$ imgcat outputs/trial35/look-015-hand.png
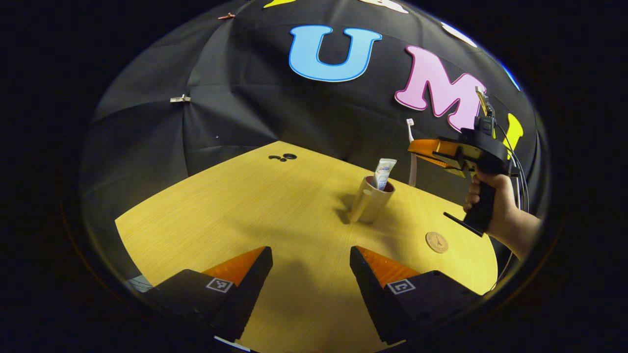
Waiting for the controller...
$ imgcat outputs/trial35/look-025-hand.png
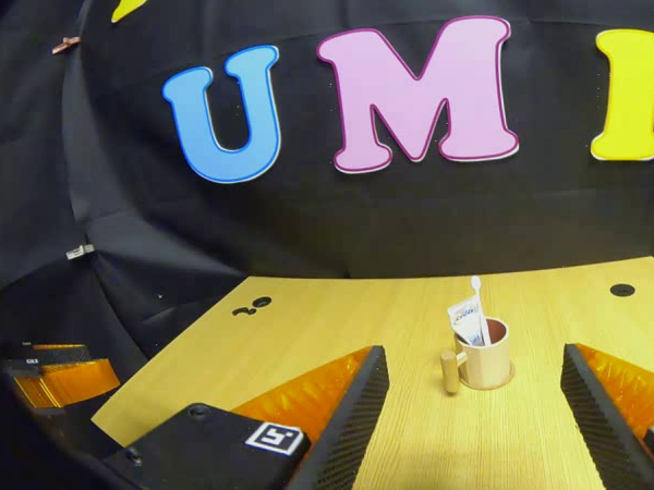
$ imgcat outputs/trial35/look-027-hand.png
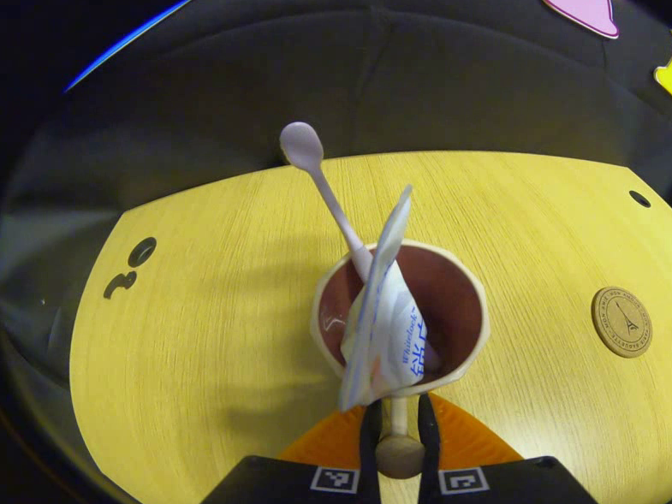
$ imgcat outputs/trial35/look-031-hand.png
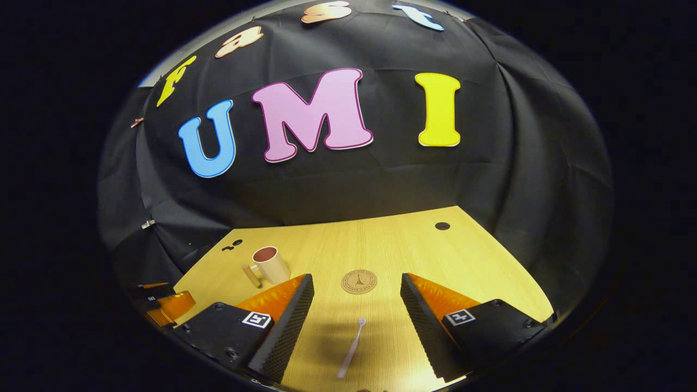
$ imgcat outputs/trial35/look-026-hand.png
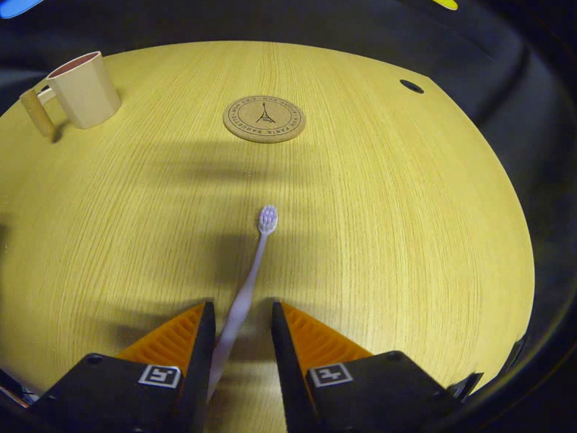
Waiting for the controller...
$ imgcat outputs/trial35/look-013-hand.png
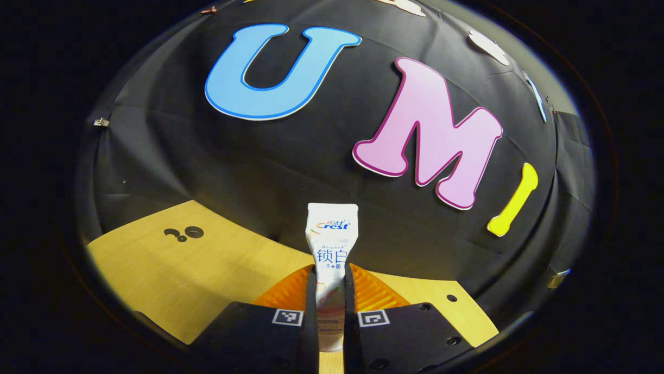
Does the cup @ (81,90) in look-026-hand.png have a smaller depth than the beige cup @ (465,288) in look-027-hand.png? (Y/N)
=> N.
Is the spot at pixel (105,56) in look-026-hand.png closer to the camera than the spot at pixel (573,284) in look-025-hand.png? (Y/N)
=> Y.
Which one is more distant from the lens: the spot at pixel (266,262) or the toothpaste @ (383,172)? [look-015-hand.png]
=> The toothpaste @ (383,172).
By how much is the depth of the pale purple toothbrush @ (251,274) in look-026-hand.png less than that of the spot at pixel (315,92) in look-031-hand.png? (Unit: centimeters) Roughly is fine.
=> 27 cm.
